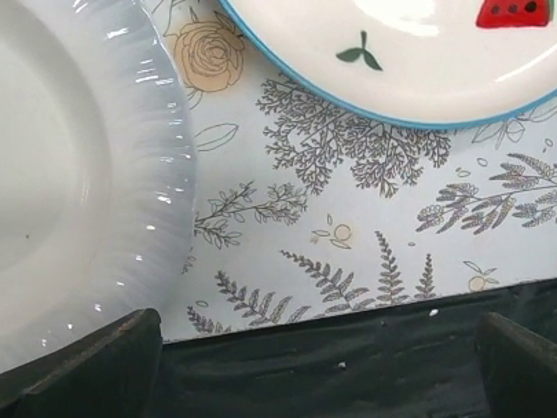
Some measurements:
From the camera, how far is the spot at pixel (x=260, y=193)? Measured from the camera, the spot at pixel (x=260, y=193) is 22.8 centimeters away.
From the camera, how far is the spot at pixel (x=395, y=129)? Measured from the camera, the spot at pixel (x=395, y=129) is 23.2 centimeters away.
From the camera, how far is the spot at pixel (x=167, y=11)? Measured from the camera, the spot at pixel (x=167, y=11) is 21.1 centimeters away.
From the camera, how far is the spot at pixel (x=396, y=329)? Measured from the camera, the spot at pixel (x=396, y=329) is 25.2 centimeters away.
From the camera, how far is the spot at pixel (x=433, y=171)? Measured from the camera, the spot at pixel (x=433, y=171) is 23.8 centimeters away.
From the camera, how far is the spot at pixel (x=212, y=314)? Measured from the camera, the spot at pixel (x=212, y=314) is 23.4 centimeters away.
